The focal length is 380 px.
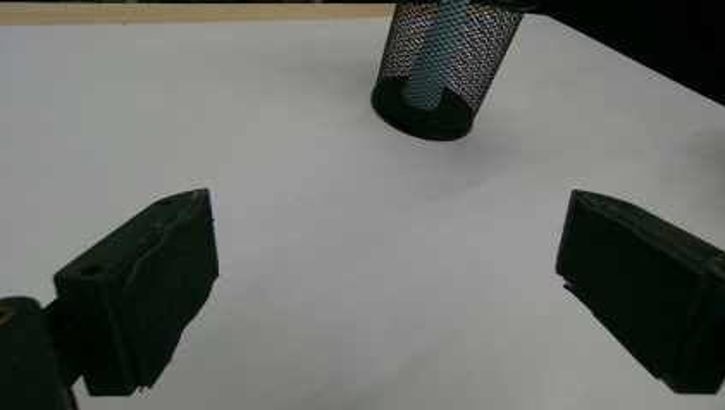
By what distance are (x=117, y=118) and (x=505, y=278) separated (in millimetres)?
239

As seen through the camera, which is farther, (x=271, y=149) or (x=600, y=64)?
(x=600, y=64)

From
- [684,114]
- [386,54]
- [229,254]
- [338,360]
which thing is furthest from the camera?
[684,114]

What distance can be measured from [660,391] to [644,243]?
0.147 m

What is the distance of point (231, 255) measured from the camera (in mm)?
171

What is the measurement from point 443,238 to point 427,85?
10.4 cm

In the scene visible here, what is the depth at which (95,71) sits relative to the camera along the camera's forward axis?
24.8 centimetres

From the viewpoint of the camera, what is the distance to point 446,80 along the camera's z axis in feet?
0.788

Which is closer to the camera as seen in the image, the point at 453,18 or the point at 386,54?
the point at 453,18

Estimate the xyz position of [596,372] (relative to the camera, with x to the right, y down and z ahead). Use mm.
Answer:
(106, 76, 167)

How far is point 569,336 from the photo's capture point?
17.8 cm

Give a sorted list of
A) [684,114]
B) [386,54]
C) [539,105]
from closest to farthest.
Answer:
[386,54], [539,105], [684,114]

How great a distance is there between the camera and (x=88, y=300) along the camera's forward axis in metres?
0.058

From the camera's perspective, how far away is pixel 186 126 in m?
0.228

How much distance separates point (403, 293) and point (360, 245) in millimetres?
33

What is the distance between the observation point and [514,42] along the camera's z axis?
46.5cm

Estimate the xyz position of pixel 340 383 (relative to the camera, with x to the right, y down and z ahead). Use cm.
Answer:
(-0.9, 6.8, 14.2)

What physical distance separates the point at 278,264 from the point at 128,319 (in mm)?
112

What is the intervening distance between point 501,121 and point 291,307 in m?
0.244

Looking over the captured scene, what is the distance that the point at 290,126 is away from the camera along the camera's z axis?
0.817 feet

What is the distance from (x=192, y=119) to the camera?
23.4cm

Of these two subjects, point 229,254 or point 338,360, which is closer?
point 338,360

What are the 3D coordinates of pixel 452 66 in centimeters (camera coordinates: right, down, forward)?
(5.6, -8.7, 23.3)
